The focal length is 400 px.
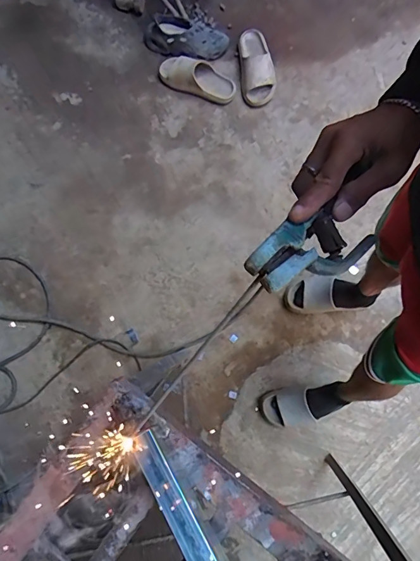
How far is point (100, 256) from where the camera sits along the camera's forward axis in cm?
141.7

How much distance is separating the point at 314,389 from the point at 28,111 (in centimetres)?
141.8

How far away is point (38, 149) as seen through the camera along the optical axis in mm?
1469

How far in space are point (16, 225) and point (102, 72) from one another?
2.266 feet

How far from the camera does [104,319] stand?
4.430 ft

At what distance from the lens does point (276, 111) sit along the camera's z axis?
1516mm

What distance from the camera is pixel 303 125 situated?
1.500 metres

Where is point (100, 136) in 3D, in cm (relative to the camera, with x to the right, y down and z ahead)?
(-40.5, -53.1, 148.9)

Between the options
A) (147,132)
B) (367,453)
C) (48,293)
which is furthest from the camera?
(147,132)

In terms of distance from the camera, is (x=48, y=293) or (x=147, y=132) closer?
(x=48, y=293)

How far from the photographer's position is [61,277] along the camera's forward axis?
1.386 meters

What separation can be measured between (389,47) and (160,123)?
91.9cm

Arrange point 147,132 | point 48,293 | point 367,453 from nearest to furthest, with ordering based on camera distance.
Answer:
point 367,453 → point 48,293 → point 147,132

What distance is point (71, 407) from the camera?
130.3 centimetres

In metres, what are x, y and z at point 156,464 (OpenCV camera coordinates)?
(-0.053, 0.184, 0.404)

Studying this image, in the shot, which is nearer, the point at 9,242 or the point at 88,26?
the point at 9,242

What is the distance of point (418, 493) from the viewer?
1.206 meters

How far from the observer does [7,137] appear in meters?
1.476

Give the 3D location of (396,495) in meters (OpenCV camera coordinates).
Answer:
(0.558, 0.641, 1.205)

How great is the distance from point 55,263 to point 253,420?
0.843m

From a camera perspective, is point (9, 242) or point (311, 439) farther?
point (9, 242)

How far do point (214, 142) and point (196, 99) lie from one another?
0.190 metres

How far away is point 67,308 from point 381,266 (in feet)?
3.183
